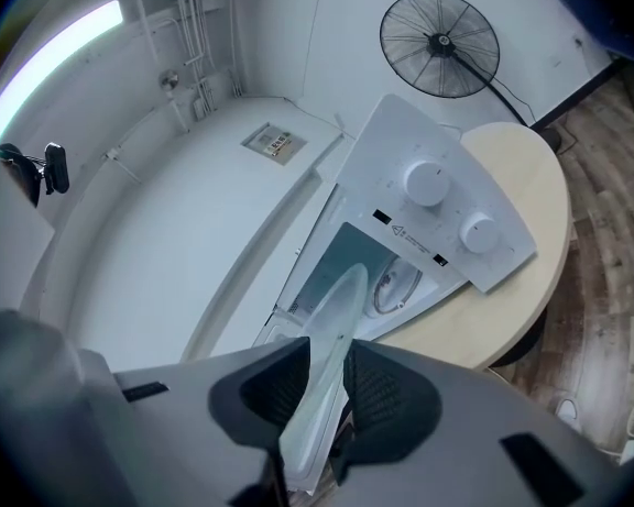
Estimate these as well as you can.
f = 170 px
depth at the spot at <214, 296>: 1083mm
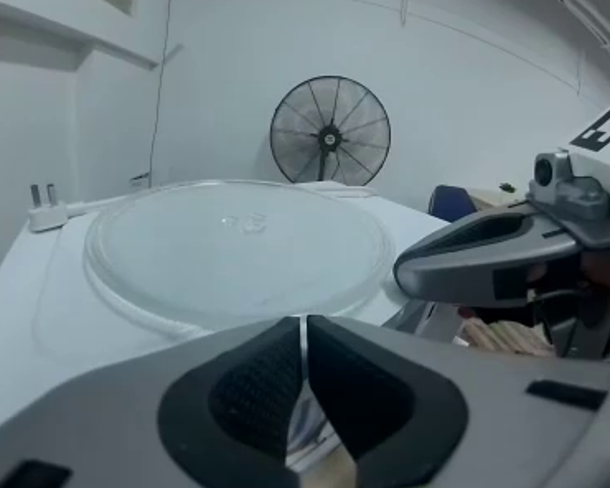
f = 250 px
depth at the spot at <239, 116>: 1562mm
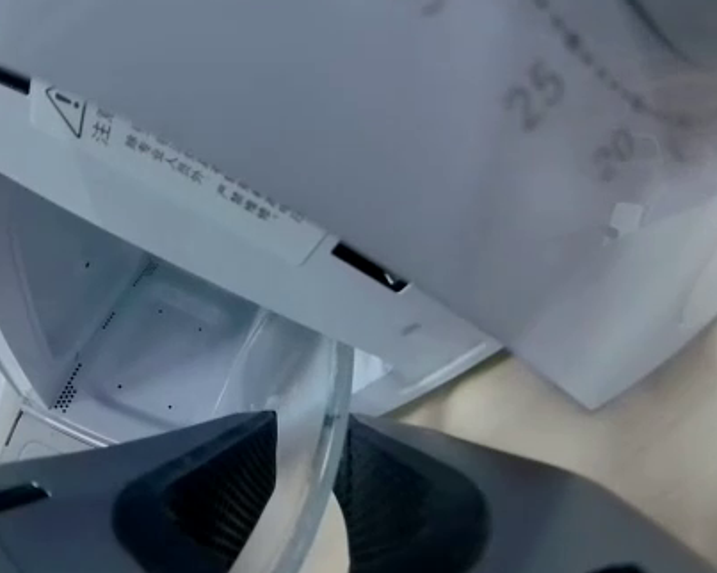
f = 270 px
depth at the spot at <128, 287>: 287mm
